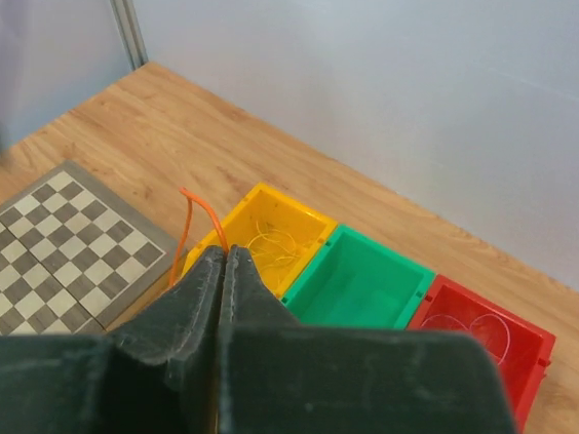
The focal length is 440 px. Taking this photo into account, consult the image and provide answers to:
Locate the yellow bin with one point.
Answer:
[299,207]

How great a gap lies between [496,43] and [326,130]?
0.921ft

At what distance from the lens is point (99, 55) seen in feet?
2.736

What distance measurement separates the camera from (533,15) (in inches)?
16.32

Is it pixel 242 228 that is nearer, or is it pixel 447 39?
pixel 447 39

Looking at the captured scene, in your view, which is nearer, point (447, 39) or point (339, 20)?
point (447, 39)

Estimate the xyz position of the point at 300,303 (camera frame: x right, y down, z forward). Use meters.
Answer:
(0.011, 0.098, 0.512)

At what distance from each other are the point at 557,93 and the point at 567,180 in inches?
3.92

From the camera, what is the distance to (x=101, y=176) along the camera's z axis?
0.693m

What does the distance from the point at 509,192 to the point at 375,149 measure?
0.180 metres

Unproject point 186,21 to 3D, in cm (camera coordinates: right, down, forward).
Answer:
(-17.9, -34.0, 73.6)

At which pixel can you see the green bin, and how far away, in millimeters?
(362, 279), 576 millimeters

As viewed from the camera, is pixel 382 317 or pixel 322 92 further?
pixel 322 92

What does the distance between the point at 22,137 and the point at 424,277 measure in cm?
75.1

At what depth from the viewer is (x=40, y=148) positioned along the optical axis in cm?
73.4

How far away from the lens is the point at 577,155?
1.545 ft

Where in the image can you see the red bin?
(516, 346)

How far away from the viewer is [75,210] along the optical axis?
0.620 metres

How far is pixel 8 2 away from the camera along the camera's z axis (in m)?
0.656

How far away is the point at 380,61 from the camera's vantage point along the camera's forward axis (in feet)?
1.785
